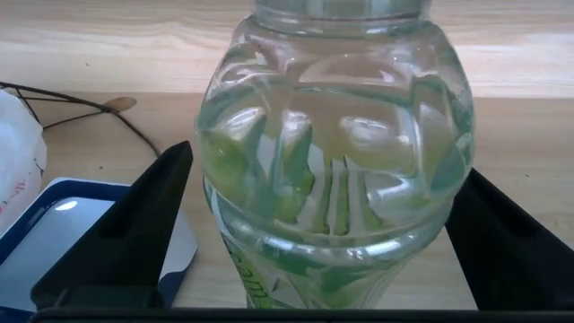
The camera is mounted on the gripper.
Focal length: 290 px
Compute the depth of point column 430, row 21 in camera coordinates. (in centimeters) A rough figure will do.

roughly 38 centimeters

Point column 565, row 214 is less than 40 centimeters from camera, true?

yes

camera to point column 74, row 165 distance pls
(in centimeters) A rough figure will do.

roughly 34 centimeters

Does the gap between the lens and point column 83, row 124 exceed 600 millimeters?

no

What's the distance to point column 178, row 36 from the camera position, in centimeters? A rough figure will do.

roughly 41 centimeters

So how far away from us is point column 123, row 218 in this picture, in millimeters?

roughly 81 millimeters

